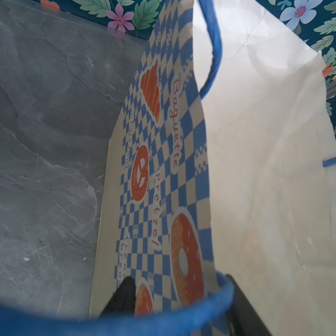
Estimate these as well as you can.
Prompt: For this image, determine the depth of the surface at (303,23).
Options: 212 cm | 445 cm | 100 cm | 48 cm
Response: 48 cm

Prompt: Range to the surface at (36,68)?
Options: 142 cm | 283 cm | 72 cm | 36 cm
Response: 36 cm

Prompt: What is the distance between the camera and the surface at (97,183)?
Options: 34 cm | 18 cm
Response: 34 cm

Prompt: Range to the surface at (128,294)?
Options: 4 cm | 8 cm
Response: 8 cm

